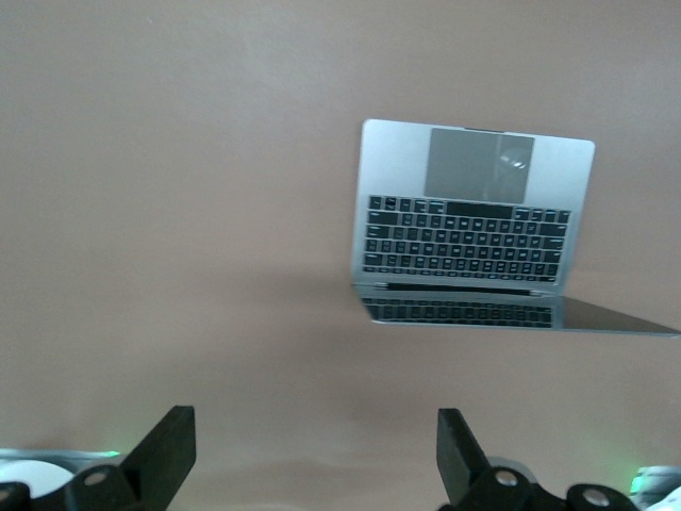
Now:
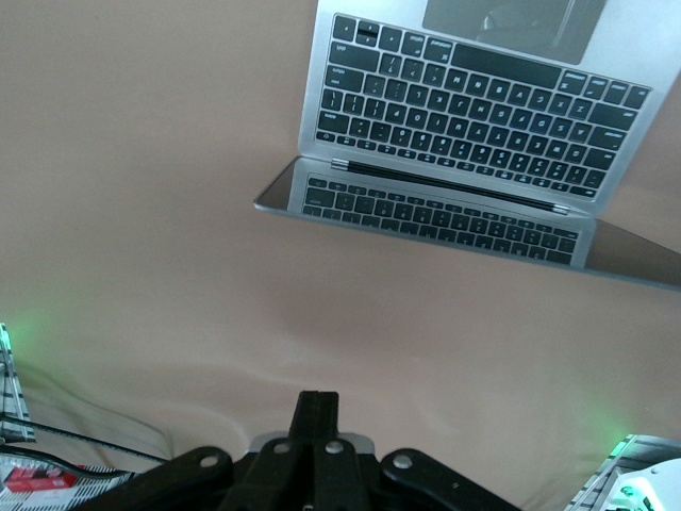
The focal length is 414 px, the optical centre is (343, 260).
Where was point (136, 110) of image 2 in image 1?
[237, 269]
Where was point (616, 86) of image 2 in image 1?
[549, 212]
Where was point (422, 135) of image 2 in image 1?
[434, 259]
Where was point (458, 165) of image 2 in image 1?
[460, 275]
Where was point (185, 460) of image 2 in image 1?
on the gripper
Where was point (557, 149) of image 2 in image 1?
[523, 255]
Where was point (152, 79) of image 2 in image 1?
[249, 248]
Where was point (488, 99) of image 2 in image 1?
[472, 231]
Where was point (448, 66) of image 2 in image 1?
[444, 215]
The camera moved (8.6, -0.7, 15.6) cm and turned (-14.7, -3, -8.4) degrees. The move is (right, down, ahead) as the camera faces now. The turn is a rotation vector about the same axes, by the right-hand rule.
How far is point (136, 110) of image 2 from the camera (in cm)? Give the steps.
In image 1: (237, 269)
Lens distortion: small
With the camera's turn undone = (237, 269) rotated by (14.7, 3, 8.4) degrees = (265, 147)
Parallax in x = 265 - 136 = 129 px
Pixels from centre = 265 - 343 = -78 px
Depth = (focal length * move right - pixels from centre * move ahead) / parallax = (414 * 8.6 - (-78) * 15.6) / 129 = (3560.4 - (-1216.8)) / 129 = 4777.2 / 129 = 37.0 cm
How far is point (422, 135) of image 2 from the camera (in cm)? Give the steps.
In image 1: (434, 259)
Lens distortion: small
With the camera's turn undone = (434, 259) rotated by (14.7, 3, 8.4) degrees = (467, 166)
Parallax in x = 467 - 422 = 45 px
Pixels from centre = 467 - 343 = 124 px
Depth = (focal length * move right - pixels from centre * move ahead) / parallax = (414 * 8.6 - 124 * 15.6) / 45 = (3560.4 - 1934.4) / 45 = 1626 / 45 = 36.1 cm
